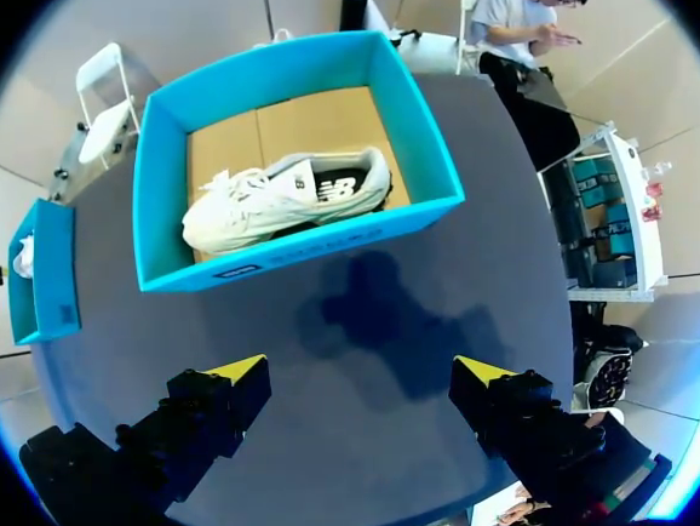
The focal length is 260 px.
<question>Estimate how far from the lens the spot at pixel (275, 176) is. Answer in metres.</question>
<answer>approx. 0.279 m</answer>
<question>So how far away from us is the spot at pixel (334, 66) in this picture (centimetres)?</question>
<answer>approx. 32.7 cm</answer>
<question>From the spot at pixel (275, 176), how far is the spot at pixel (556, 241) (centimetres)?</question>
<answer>approx. 53.5 cm</answer>
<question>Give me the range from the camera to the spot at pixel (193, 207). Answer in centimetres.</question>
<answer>approx. 29.8 cm</answer>
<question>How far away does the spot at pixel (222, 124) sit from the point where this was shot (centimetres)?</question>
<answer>approx. 37.2 cm</answer>
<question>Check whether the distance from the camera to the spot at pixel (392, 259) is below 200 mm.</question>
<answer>no</answer>
